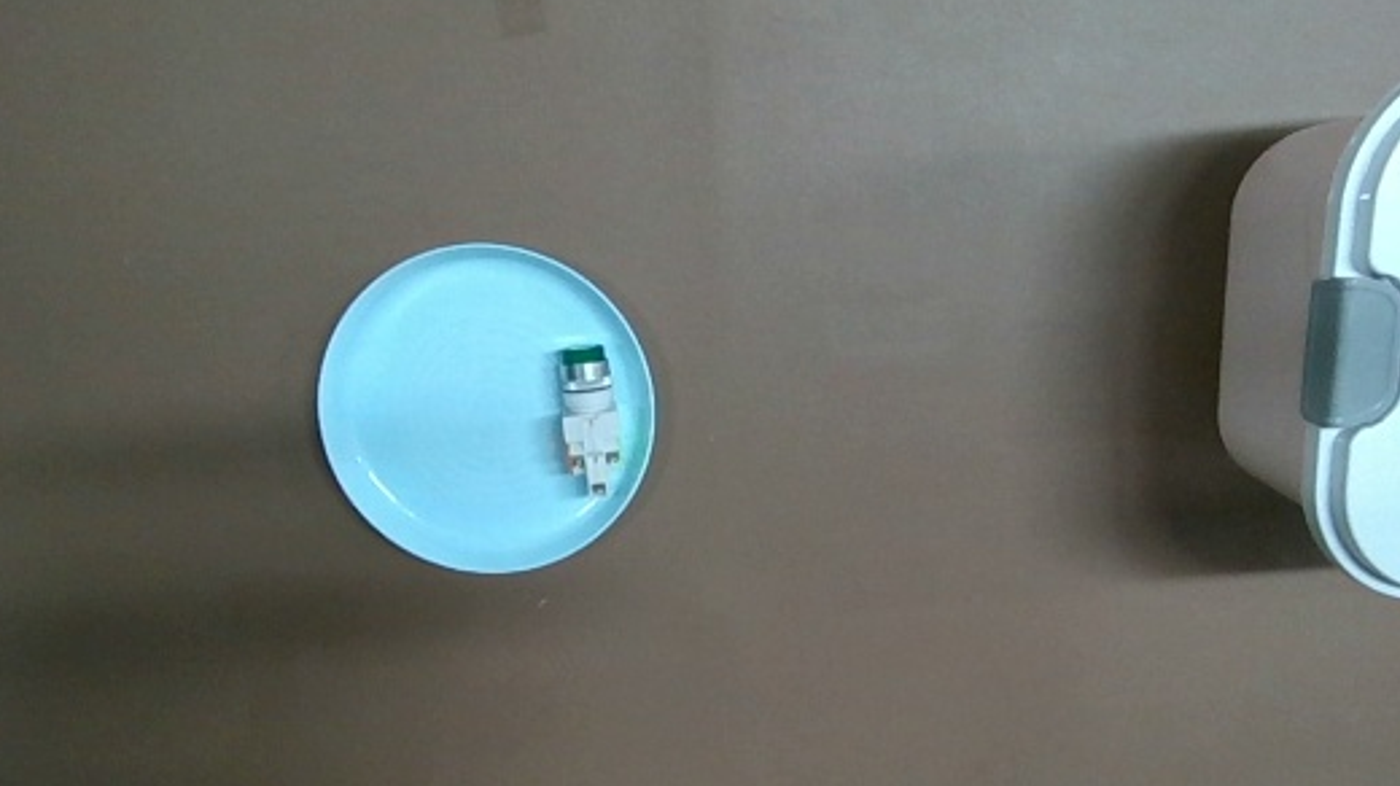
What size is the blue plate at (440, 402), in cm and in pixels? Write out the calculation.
Actual size ~ 18.4 cm
Edge pixels: (319, 407), (652, 407)
Apparent size = 652 - 319 = 333 px
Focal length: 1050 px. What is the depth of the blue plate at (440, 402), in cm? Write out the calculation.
Depth = focal length * actual size / apparent size = 1050 * 18.4 / 333 = 58.0 cm
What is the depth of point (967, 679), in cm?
64.1
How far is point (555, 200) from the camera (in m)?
0.564
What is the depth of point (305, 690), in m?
0.629
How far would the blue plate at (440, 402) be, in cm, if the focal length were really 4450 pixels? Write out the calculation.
Depth = focal length * actual size / apparent size = 4450 * 18.4 / 333 = 245.9 cm
